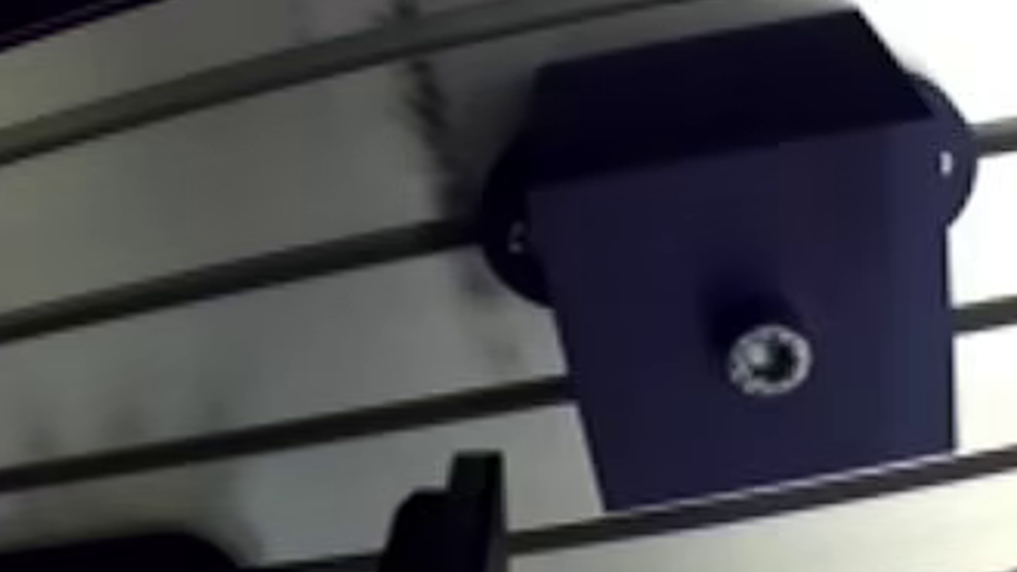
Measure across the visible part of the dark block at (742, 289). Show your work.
True span ≈ 9.6 cm
Opposite edges: (699, 38), (776, 480)
Span in pixels = √((776 - 699)² + (480 - 38)²) = 449 px
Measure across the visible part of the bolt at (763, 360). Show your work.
True span ≈ 1.6 cm
Opposite edges: (727, 360), (811, 360)
Span in pixels = 811 - 727 = 84 px
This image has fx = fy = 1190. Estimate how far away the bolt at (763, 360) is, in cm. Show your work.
Distance = focal length × true span / span in pixels = 1190 × 1.6 / 84 = 22.7 cm
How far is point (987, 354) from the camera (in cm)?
30.7
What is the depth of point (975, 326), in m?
0.305
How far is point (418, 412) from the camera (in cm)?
32.3
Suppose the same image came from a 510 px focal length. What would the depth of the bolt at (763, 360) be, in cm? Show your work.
Distance = focal length × true span / span in pixels = 510 × 1.6 / 84 = 9.7 cm
